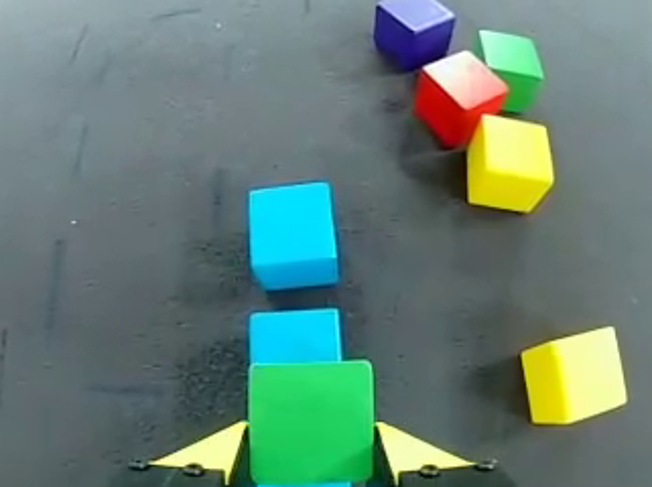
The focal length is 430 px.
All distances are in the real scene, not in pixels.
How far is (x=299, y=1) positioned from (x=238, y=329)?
207 mm

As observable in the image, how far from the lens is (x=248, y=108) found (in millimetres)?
210

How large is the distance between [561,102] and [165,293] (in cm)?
23.1

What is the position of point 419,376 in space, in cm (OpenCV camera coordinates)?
(3.7, 5.1, 15.9)

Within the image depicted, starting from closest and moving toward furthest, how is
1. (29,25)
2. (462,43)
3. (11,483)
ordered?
(11,483)
(462,43)
(29,25)

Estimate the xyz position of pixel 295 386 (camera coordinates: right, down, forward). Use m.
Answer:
(-0.007, 0.035, 0.102)

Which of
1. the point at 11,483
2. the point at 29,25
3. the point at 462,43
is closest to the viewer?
the point at 11,483

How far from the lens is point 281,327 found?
139 millimetres

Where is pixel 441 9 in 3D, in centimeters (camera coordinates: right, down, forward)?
(6.1, -12.4, 19.6)

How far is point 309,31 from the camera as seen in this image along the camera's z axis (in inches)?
9.13

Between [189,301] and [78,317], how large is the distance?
5.7 cm

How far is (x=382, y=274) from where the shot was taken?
17.5 centimetres

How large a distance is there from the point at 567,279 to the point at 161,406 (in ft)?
0.604

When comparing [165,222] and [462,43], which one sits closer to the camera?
[165,222]

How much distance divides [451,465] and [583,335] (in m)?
0.087

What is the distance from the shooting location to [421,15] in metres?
0.193

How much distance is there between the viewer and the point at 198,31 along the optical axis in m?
0.237

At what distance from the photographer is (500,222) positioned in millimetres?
182

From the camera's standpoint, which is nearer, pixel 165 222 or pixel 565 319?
pixel 565 319

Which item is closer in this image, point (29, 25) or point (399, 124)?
point (399, 124)

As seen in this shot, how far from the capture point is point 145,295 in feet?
0.572

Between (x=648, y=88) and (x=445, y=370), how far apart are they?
24.2 cm

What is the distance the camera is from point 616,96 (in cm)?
21.3
